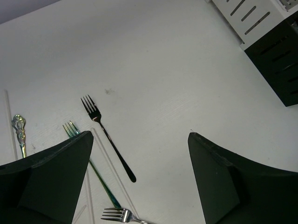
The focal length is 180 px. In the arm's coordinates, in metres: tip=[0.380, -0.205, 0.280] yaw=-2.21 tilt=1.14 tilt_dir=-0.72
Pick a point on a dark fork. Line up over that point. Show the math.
Dark fork: at (108, 139)
Where the gripper would land: (124, 150)
Gap right in the picture: about -0.036 m
Gap up in the picture: about 0.023 m
Picture right, in the arm's axes = (cos(yaw), sin(yaw)) = (cos(-2.21), sin(-2.21)) = (-0.597, -0.803)
Picture up, in the arm's axes = (-sin(yaw), cos(yaw)) = (0.803, -0.597)
Move = gap right * picture right + gap up * picture up = -0.036 * (-0.597, -0.803) + 0.023 * (0.803, -0.597) = (0.040, 0.015) m
Goal = tip + move = (0.380, -0.205) + (0.040, 0.015) = (0.420, -0.190) m
Length of the move = sqrt(0.040^2 + 0.015^2) = 0.043 m
Lined up to begin with (within 0.02 m)? 0.043 >= 0.02, so no
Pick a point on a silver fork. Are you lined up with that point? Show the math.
Silver fork: at (116, 215)
Where the gripper would land: (124, 150)
Gap right in the picture: about -0.011 m
Gap up in the picture: about -0.129 m
Picture right, in the arm's axes = (cos(yaw), sin(yaw)) = (cos(-2.21), sin(-2.21)) = (-0.597, -0.803)
Picture up, in the arm's axes = (-sin(yaw), cos(yaw)) = (0.803, -0.597)
Move = gap right * picture right + gap up * picture up = -0.011 * (-0.597, -0.803) + (-0.129) * (0.803, -0.597) = (-0.097, 0.086) m
Goal = tip + move = (0.380, -0.205) + (-0.097, 0.086) = (0.283, -0.119) m
Length of the move = sqrt((-0.097)^2 + 0.086^2) = 0.130 m
Lined up (within 0.02 m)? 0.130 >= 0.02, so no
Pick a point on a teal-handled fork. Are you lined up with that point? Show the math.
Teal-handled fork: at (70, 129)
Where the gripper would land: (124, 150)
Gap right in the picture: about -0.116 m
Gap up in the picture: about 0.042 m
Picture right, in the arm's axes = (cos(yaw), sin(yaw)) = (cos(-2.21), sin(-2.21)) = (-0.597, -0.803)
Picture up, in the arm's axes = (-sin(yaw), cos(yaw)) = (0.803, -0.597)
Move = gap right * picture right + gap up * picture up = -0.116 * (-0.597, -0.803) + 0.042 * (0.803, -0.597) = (0.103, 0.068) m
Goal = tip + move = (0.380, -0.205) + (0.103, 0.068) = (0.483, -0.137) m
Length of the move = sqrt(0.103^2 + 0.068^2) = 0.123 m
Lined up (within 0.02 m)? 0.123 >= 0.02, so no
